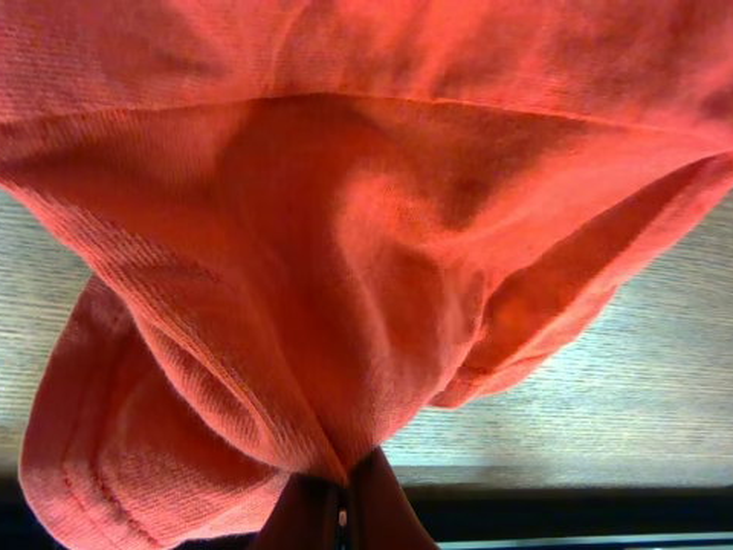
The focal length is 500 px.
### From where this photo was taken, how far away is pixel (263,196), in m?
approximately 0.11 metres

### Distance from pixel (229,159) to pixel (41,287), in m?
approximately 0.07 metres

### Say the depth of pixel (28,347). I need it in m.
approximately 0.14 metres

